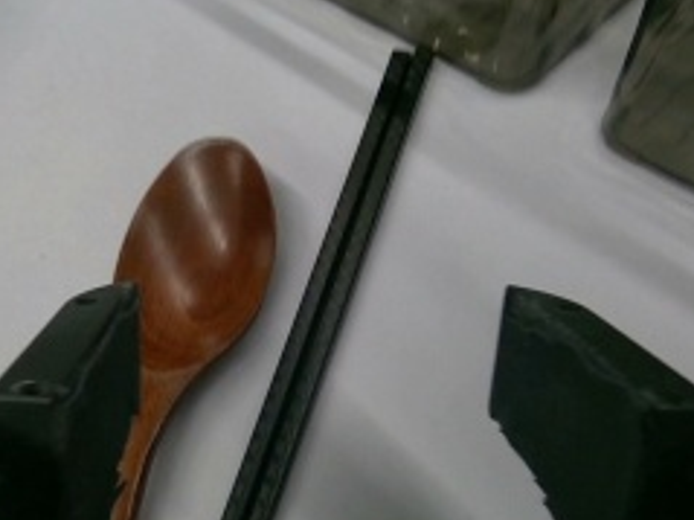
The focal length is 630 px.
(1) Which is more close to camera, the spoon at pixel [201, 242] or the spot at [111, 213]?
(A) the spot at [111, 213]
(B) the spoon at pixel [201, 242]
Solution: (B) the spoon at pixel [201, 242]
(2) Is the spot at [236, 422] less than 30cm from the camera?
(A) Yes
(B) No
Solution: (A) Yes
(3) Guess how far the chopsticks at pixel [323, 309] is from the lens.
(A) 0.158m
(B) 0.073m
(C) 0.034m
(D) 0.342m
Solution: (A) 0.158m
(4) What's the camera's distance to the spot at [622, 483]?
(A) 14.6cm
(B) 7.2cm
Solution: (B) 7.2cm
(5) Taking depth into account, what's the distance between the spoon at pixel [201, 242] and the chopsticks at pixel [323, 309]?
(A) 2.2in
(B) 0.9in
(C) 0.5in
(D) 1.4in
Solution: (D) 1.4in
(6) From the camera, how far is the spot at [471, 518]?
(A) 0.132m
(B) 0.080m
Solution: (A) 0.132m
